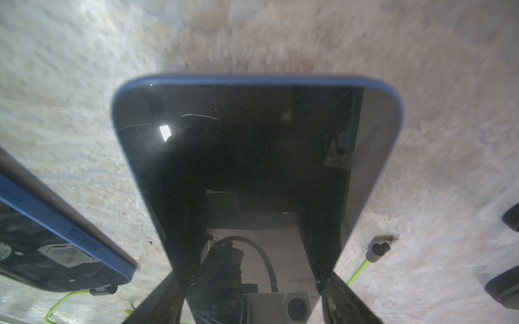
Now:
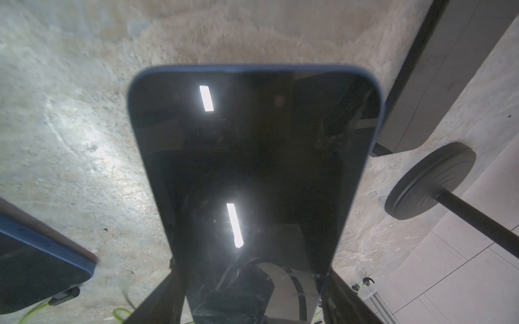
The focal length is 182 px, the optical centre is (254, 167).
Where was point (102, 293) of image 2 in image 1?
[136, 292]
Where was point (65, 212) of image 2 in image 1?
[115, 219]
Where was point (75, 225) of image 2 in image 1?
[122, 233]
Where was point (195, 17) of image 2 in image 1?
[333, 1]
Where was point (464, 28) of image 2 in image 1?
out of view
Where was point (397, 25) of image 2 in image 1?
out of view
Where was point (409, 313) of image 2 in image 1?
out of view
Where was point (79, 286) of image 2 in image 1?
[117, 285]
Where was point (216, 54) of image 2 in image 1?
[343, 62]
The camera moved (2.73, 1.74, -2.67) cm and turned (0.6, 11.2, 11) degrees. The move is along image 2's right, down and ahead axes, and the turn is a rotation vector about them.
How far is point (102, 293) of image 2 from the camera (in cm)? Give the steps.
Match in image 1: (136, 292)
Lens distortion: small, but non-square pixels can throw off triangulation
Depth by eye ≈ 16.1 cm
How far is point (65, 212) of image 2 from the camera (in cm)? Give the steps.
Match in image 1: (115, 219)
Lens distortion: small
Corrected for the turn = (115, 219) rotated by (-0.6, -11.2, -11) degrees = (64, 266)
Disparity in y = 266 − 212 = 54 px
Pixels from centre = 266 − 167 = 99 px
Depth = (focal length × move down − pixels from centre × move ahead) / disparity = (182 × 1.74 − 99 × (-2.67)) / 54 = (316.68 − (-264.33)) / 54 = 581.01 / 54 = 10.8 cm
